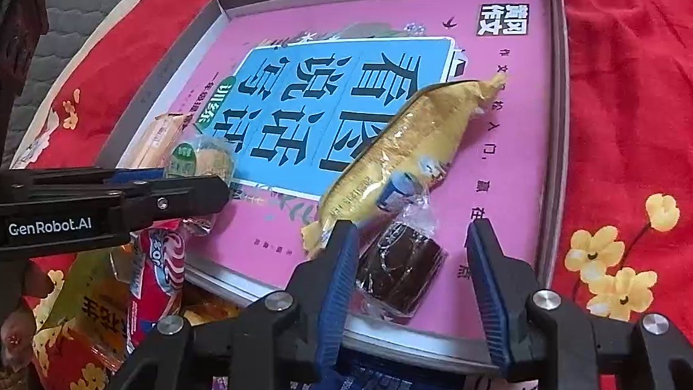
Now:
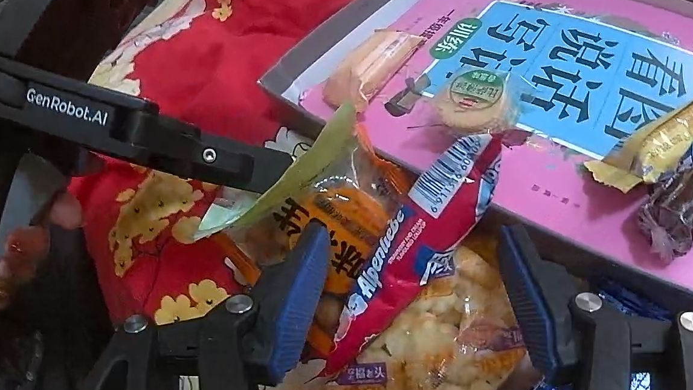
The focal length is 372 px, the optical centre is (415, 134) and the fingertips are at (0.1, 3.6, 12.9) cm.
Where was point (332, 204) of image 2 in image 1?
[109, 296]
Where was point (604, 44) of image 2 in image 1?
[335, 65]
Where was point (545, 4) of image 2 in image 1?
[292, 37]
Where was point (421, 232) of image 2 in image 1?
[137, 312]
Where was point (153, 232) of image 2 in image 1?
[54, 336]
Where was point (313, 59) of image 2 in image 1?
[116, 161]
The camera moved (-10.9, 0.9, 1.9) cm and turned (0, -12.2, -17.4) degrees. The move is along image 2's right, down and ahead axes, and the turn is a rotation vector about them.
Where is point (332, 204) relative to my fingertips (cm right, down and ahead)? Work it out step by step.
In image 1: (109, 296)
Lens distortion: too large to triangulate
Depth by eye ≈ 13.6 cm
Right of the camera = (x - centre x) × depth / focal length = (332 - 415) × 13.6 / 372 = -3.0 cm
Down from the camera = (y - centre y) × depth / focal length = (204 - 134) × 13.6 / 372 = 2.6 cm
Offset = (right, down, depth) - fingertips = (-3.0, 2.6, 13.6) - (0.1, 3.6, 12.9) = (-3.1, -1.0, 0.7) cm
Would the fingertips close on that exact spot? maybe
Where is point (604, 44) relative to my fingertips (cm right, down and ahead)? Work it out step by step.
In image 1: (335, 65)
Lens distortion: too large to triangulate
Depth by eye ≈ 21.5 cm
Right of the camera ≈ 12.3 cm
Down from the camera ≈ -5.8 cm
Offset = (right, down, depth) - fingertips = (12.3, -5.8, 21.5) - (0.1, 3.6, 12.9) = (12.2, -9.4, 8.6) cm
Would the fingertips close on that exact spot? no
